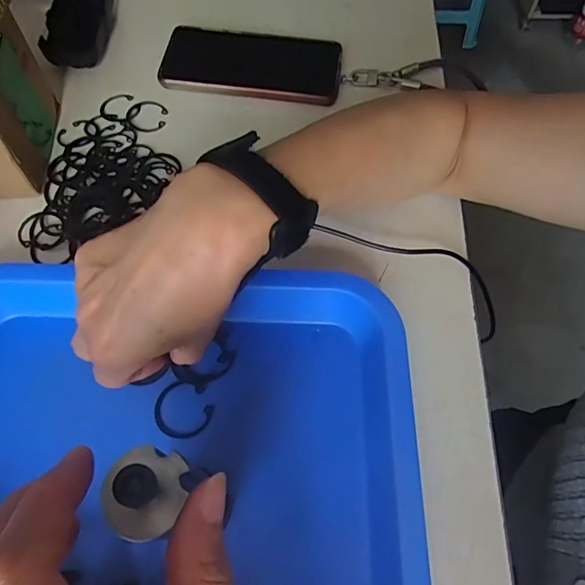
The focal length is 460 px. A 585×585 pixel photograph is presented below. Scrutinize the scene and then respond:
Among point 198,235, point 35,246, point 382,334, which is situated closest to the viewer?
point 198,235

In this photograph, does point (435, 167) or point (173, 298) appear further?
point (435, 167)

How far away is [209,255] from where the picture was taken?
0.212m

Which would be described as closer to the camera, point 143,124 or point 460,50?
point 143,124

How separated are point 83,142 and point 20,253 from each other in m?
0.112

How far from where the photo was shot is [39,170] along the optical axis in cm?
36.2

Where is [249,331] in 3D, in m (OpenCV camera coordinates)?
(-0.030, 0.027, 0.319)

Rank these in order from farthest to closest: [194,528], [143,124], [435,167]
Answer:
1. [143,124]
2. [435,167]
3. [194,528]

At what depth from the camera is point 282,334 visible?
321mm

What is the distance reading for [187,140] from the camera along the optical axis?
39.8 centimetres

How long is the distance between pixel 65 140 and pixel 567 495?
1.471 feet

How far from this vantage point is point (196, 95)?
41.9 centimetres

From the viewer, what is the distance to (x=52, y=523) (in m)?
0.117

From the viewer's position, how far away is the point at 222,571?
135 mm

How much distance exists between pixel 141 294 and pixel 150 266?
0.014m

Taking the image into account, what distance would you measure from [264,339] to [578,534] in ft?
0.689

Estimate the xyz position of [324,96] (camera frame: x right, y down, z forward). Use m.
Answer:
(0.029, -0.175, 0.413)

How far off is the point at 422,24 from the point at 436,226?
242 mm

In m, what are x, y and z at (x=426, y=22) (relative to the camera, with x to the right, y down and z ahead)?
(0.135, -0.273, 0.467)

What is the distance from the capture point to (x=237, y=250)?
0.216m

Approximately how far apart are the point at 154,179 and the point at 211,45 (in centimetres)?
15.9

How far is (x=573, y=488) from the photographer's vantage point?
0.839 feet

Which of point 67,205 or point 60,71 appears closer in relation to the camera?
point 67,205
